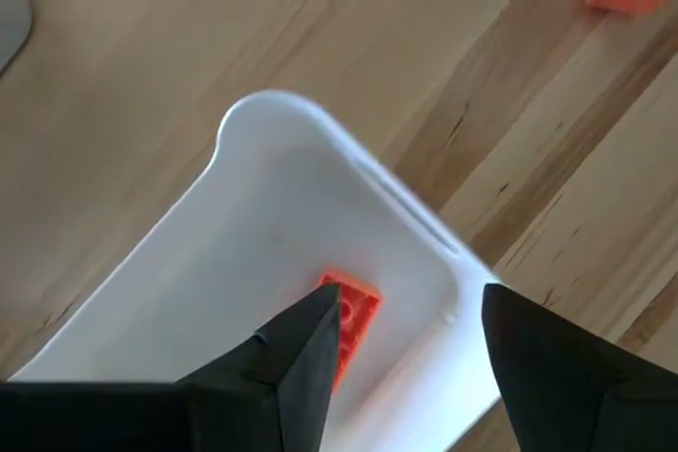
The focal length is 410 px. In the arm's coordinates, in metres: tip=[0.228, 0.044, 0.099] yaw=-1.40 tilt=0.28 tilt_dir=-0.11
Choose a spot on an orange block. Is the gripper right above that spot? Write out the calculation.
Orange block: pixel (350, 317)
Spot straight below the gripper: (383, 252)
Gap right in the image ≈ -0.019 m
Gap up in the image ≈ -0.031 m
Image right, in the arm's axes = (cos(yaw), sin(yaw)) = (cos(-1.40), sin(-1.40)) = (0.170, -0.985)
Image up, in the arm's axes = (-sin(yaw), cos(yaw)) = (0.985, 0.170)
Move = gap right × image right + gap up × image up = -0.019 × (0.170, -0.985) + (-0.031) × (0.985, 0.170) = (-0.034, 0.013) m
Goal = tip + move = (0.228, 0.044) + (-0.034, 0.013) = (0.194, 0.057) m
Length of the move = √((-0.034)² + 0.013²) = 0.036 m
Lined up (within 0.02 m)? 0.036 ≥ 0.02, so no
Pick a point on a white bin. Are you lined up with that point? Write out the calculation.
White bin: pixel (225, 293)
Spot straight below the gripper: (383, 252)
Gap right in the image ≈ -0.084 m
Gap up in the image ≈ -0.022 m
Image right, in the arm's axes = (cos(yaw), sin(yaw)) = (cos(-1.40), sin(-1.40)) = (0.170, -0.985)
Image up, in the arm's axes = (-sin(yaw), cos(yaw)) = (0.985, 0.170)
Move = gap right × image right + gap up × image up = -0.084 × (0.170, -0.985) + (-0.022) × (0.985, 0.170) = (-0.036, 0.079) m
Goal = tip + move = (0.228, 0.044) + (-0.036, 0.079) = (0.192, 0.123) m
Length of the move = √((-0.036)² + 0.079²) = 0.087 m
Lined up (within 0.02 m)? 0.087 ≥ 0.02, so no
